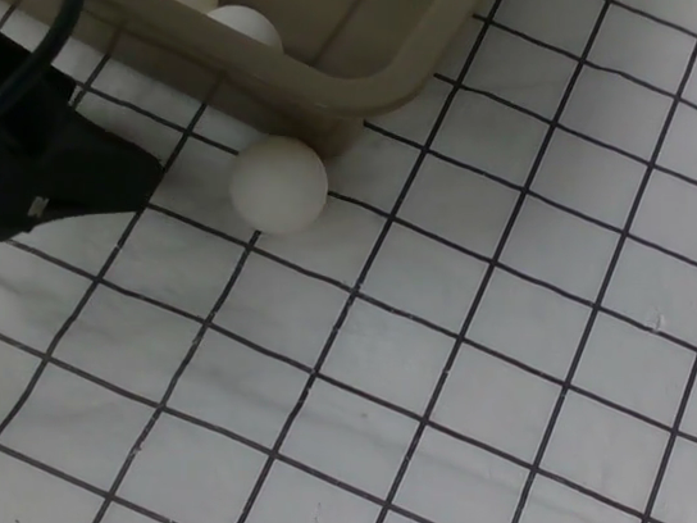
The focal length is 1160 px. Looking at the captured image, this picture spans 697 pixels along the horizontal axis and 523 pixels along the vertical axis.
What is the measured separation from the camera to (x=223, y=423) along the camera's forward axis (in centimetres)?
45.7

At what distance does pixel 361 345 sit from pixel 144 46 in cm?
15.4

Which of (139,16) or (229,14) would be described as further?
(229,14)

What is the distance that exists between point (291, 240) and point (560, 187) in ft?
0.410

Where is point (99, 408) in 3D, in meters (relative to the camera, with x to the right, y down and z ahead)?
(-0.097, 0.057, 0.456)

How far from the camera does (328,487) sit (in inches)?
17.63

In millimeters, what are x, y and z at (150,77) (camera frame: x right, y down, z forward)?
(-87, -81, 531)

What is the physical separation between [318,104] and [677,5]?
9.63 inches

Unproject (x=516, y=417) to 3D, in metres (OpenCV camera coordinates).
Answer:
(0.069, 0.064, 0.468)

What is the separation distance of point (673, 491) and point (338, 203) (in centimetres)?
18.7

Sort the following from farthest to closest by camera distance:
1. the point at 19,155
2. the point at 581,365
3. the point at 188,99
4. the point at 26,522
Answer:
the point at 188,99, the point at 581,365, the point at 26,522, the point at 19,155

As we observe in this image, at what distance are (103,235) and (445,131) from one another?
0.522ft

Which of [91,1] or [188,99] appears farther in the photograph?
[188,99]

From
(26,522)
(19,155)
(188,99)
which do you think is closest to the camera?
(19,155)

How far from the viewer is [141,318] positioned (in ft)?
1.560

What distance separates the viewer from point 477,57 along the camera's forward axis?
55.4 centimetres

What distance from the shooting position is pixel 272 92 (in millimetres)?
475

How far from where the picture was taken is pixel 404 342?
0.480 metres

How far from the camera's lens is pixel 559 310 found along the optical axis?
0.494m

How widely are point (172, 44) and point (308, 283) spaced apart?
11.0 centimetres

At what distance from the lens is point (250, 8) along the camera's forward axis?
512mm

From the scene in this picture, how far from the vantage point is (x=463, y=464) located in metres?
0.457
